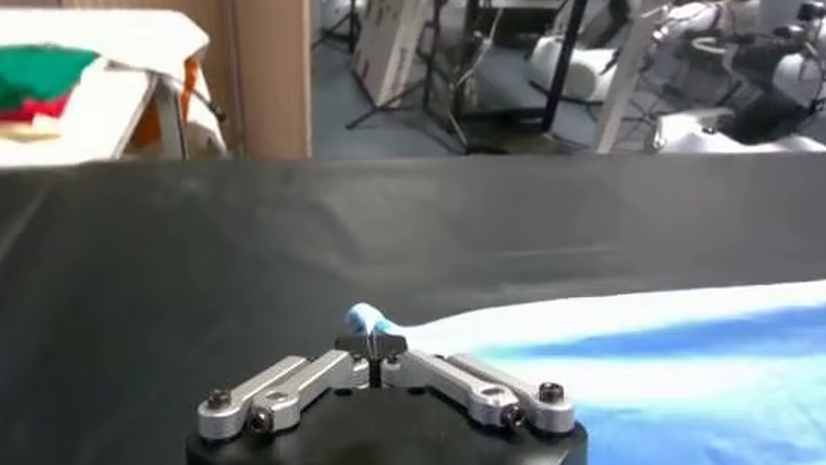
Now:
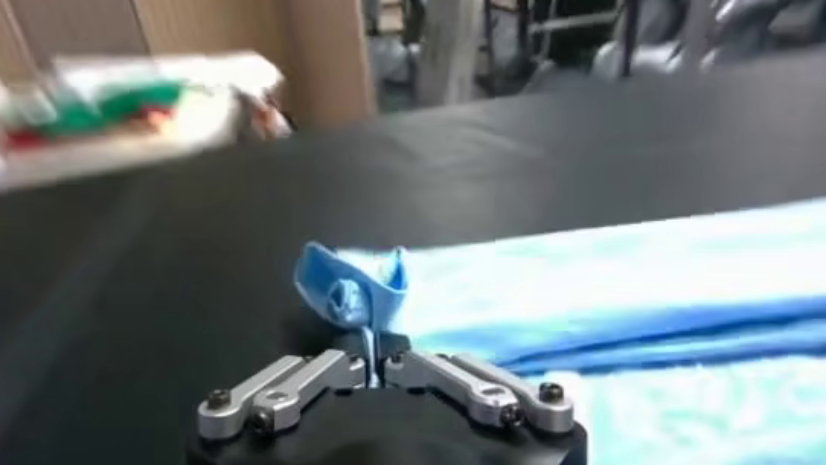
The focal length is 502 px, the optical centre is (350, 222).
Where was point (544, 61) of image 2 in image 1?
[487, 40]
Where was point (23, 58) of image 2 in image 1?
out of view
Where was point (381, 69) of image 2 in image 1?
[323, 21]
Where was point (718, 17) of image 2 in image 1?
[655, 38]
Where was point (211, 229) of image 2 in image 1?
[81, 332]
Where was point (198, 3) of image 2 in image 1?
out of view
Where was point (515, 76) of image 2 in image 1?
[458, 61]
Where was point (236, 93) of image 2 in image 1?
[149, 73]
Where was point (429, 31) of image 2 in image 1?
out of view
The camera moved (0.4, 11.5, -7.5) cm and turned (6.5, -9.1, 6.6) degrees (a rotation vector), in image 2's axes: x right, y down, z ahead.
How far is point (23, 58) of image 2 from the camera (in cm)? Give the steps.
Same point in image 1: out of view, so can't triangulate
Estimated depth ~ 174.8 cm
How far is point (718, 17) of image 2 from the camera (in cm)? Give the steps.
Same point in image 1: (655, 38)
Lens distortion: small
With the camera's turn undone = (655, 38) rotated by (-6.5, 9.1, -6.6) degrees = (738, 43)
Parallax in y = 43 - 17 = 26 px
Pixels from centre = 43 - 222 = -179 px
Depth = (focal length * move down - pixels from centre * move ahead) / parallax = (502 * 11.5 - (-179) * (-7.5)) / 26 = (5773 - 1342.5) / 26 = 4430.5 / 26 = 170.4 cm
